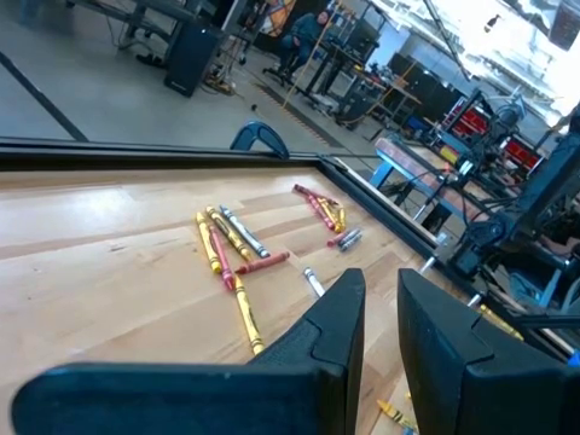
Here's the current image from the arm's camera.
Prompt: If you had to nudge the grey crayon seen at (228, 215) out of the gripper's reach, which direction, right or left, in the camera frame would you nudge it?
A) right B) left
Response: B)

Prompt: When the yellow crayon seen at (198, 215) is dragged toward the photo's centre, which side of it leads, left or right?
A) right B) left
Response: A)

